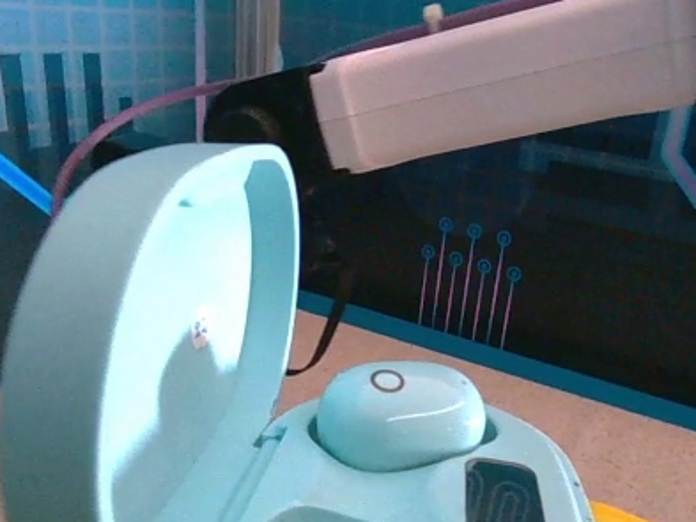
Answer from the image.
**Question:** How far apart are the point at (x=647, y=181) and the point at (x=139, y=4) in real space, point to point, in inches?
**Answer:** 21.7 inches

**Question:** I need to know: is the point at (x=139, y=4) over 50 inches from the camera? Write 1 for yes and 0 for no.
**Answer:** 0

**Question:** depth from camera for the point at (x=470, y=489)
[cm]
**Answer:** 7.2 centimetres

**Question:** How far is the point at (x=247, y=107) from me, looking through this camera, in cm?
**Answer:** 34.0 centimetres

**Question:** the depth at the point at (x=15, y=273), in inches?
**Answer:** 26.9 inches

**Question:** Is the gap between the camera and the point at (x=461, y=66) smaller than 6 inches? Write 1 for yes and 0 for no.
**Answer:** 0

